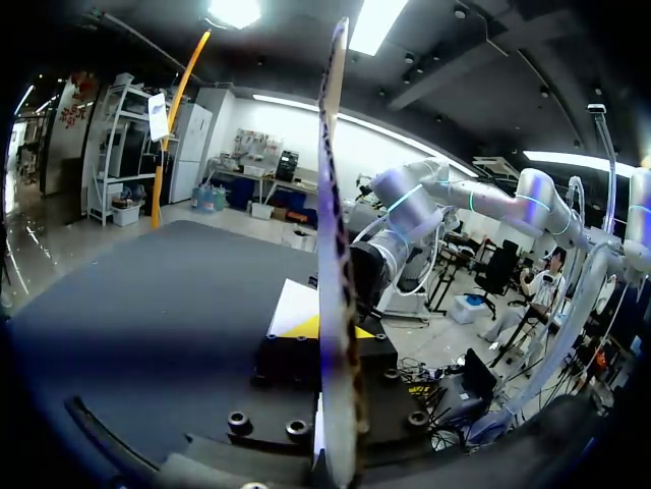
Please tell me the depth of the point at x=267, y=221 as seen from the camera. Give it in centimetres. 390.5
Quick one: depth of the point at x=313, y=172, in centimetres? 462.7
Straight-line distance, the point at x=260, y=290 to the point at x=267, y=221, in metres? 3.634
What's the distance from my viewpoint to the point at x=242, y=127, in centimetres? 434.2
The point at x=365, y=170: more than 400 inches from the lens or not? no
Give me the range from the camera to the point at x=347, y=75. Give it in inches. 132.9
